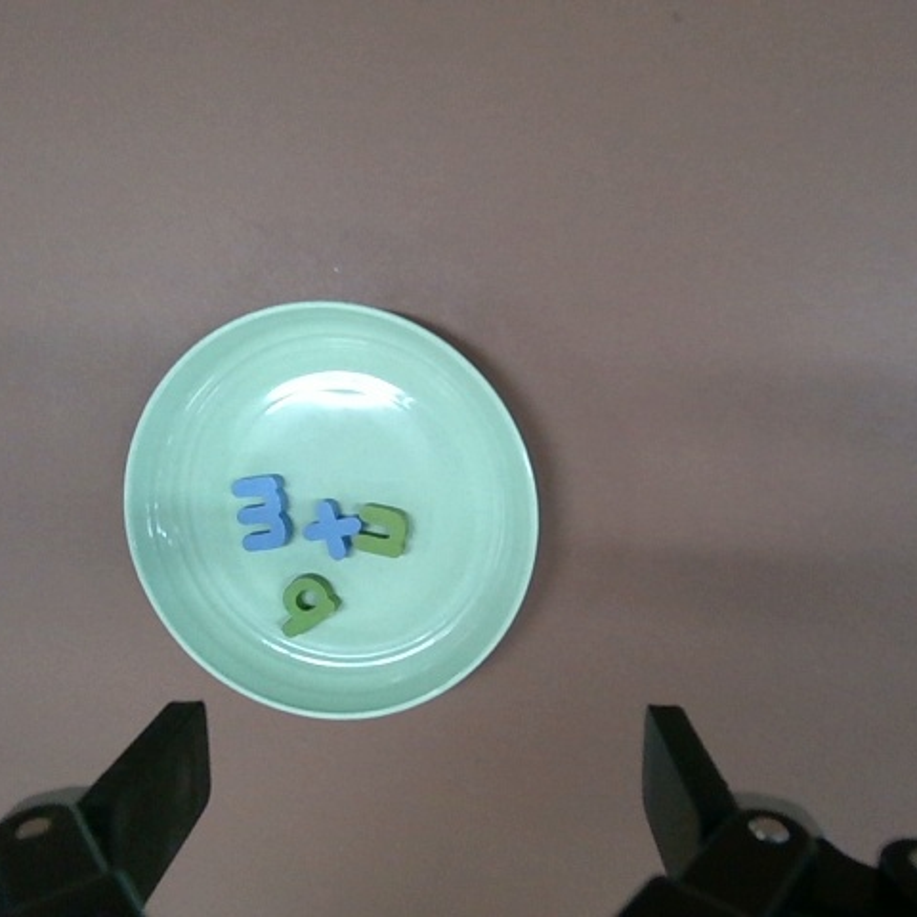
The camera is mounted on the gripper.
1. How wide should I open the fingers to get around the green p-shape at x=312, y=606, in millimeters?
28 millimeters
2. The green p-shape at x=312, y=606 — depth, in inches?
14.8 inches
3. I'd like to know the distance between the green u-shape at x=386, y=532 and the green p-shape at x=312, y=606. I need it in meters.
0.056 meters
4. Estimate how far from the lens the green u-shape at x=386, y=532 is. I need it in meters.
0.367 meters
